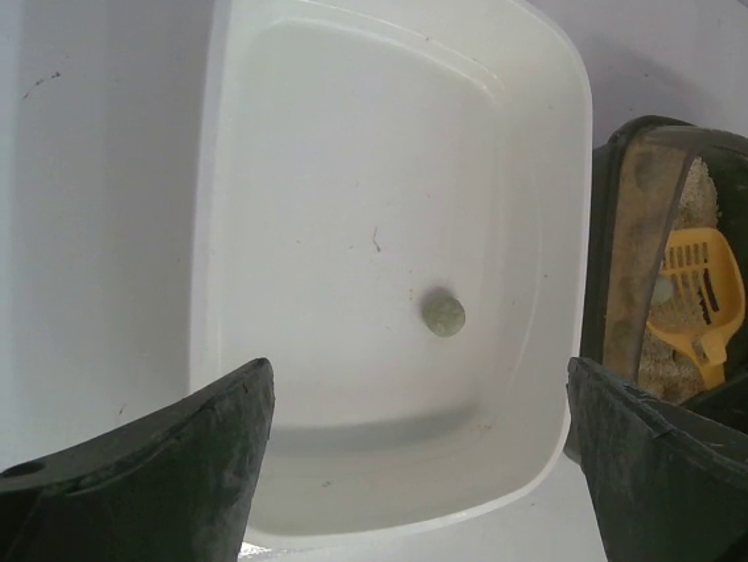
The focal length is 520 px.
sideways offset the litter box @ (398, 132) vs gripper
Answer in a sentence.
The left/right gap between the gripper fingers and the litter box @ (398, 132) measures 0.7 inches left.
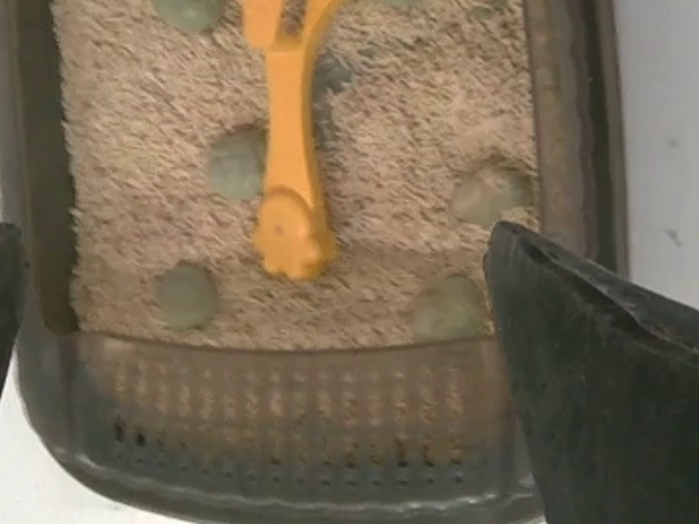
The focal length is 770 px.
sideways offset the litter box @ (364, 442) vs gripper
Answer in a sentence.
The left/right gap between the gripper fingers and the litter box @ (364, 442) measures 1.6 inches right.
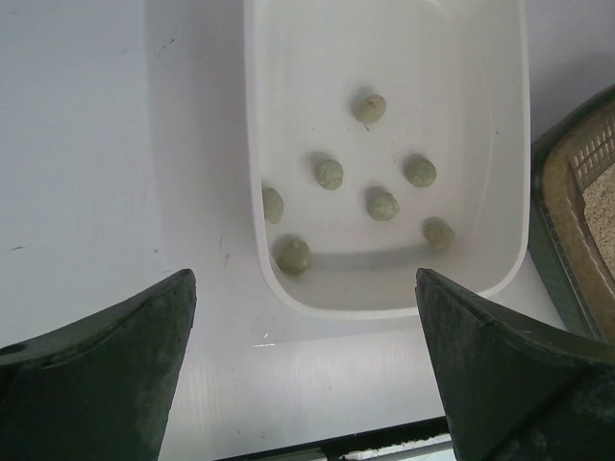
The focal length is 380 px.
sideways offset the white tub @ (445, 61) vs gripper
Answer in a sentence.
The left/right gap between the gripper fingers and the white tub @ (445, 61) measures 6.3 inches right.
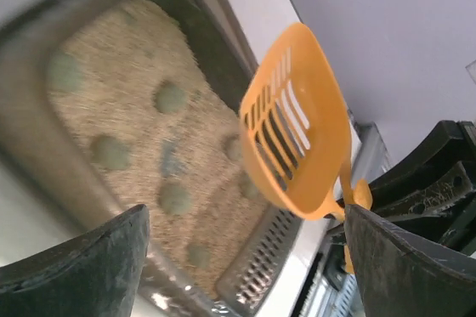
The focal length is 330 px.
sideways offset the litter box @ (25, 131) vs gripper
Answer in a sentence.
The left/right gap between the gripper fingers and the litter box @ (25, 131) measures 5.5 inches left.
